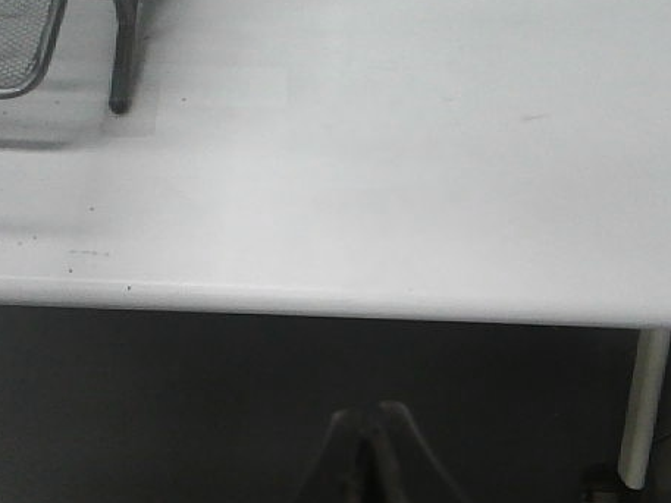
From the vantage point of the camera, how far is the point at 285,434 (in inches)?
43.09

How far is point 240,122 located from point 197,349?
76.6cm

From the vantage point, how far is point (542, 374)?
113.7 cm

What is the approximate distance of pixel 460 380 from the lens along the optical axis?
3.710ft

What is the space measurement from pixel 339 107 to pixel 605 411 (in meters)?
0.862

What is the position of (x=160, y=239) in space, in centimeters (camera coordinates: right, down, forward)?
(-9.5, -0.6, 39.7)

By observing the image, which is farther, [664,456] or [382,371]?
[382,371]

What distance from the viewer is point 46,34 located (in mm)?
378

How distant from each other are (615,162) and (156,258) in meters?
0.268

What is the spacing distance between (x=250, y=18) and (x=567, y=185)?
0.224m

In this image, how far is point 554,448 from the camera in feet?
3.563

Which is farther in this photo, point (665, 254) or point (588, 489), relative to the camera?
point (588, 489)

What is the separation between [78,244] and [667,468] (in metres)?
0.893

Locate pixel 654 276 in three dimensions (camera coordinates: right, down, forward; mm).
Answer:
(173, 14, 389)

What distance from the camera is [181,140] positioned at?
425mm

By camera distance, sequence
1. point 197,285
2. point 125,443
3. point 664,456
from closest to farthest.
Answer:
1. point 197,285
2. point 664,456
3. point 125,443

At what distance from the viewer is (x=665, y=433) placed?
99.8 cm

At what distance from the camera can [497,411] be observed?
1111 mm

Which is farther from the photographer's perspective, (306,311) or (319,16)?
(319,16)

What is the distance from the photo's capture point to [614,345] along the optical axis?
1161 millimetres

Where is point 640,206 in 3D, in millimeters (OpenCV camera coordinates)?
(174, -26, 408)

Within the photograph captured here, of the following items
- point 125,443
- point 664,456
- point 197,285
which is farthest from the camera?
point 125,443

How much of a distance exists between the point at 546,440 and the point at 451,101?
79.6cm
